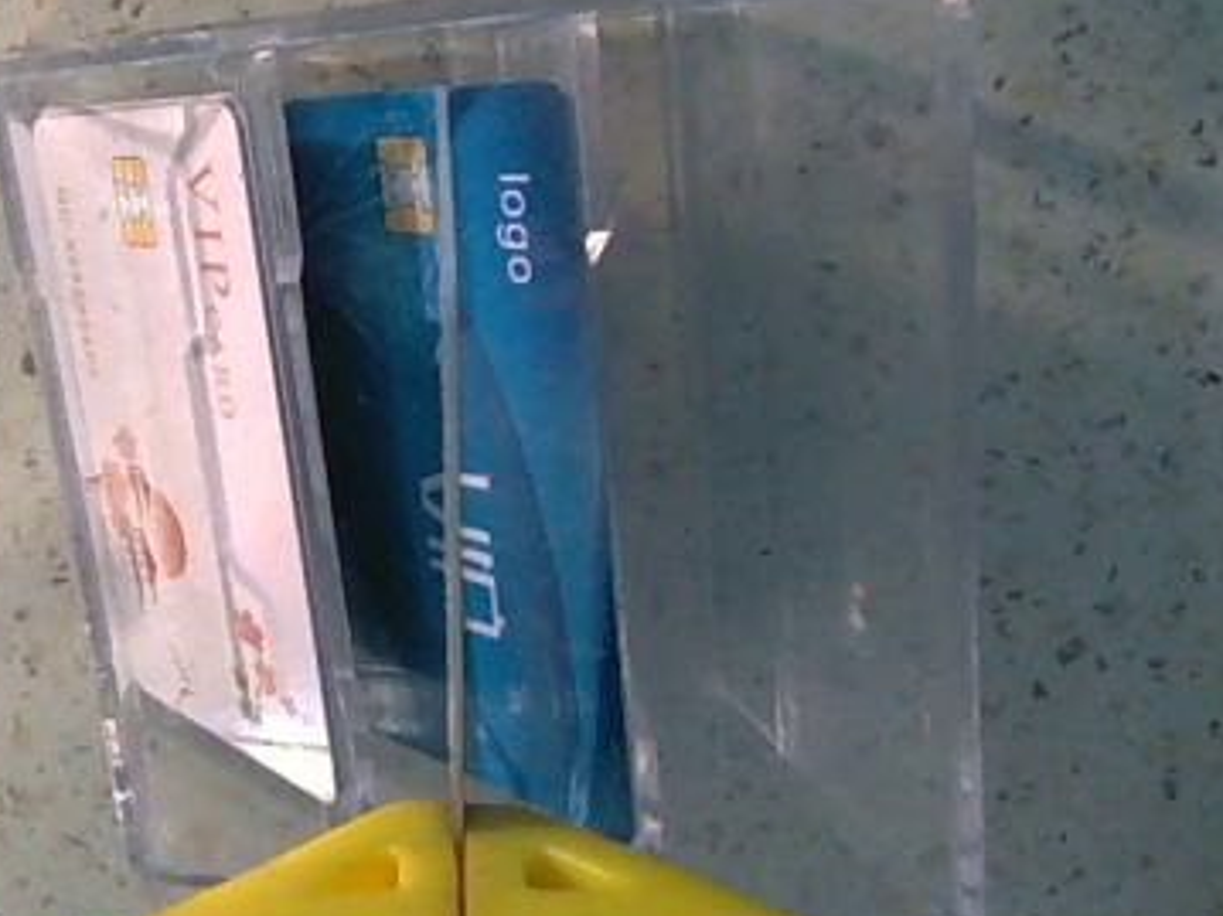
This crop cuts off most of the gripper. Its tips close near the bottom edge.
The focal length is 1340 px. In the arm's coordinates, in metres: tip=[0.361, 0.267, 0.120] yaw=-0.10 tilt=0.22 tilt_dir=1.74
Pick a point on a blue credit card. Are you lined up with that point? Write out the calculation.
Blue credit card: at (543, 638)
Where the gripper would land: (492, 553)
Gap right in the picture ≈ 0.006 m
Gap up in the picture ≈ -0.009 m
Picture right, in the arm's axes = (cos(yaw), sin(yaw)) = (cos(-0.10), sin(-0.10)) = (0.995, -0.100)
Picture up, in the arm's axes = (-sin(yaw), cos(yaw)) = (0.100, 0.995)
Move = gap right × picture right + gap up × picture up = 0.006 × (0.995, -0.100) + (-0.009) × (0.100, 0.995) = (0.005, -0.010) m
New position = tip + move = (0.361, 0.267) + (0.005, -0.010) = (0.366, 0.257) m
Length of the move = √(0.005² + (-0.010)²) = 0.011 m
Lined up (within 0.02 m)? 0.011 < 0.02, so yes
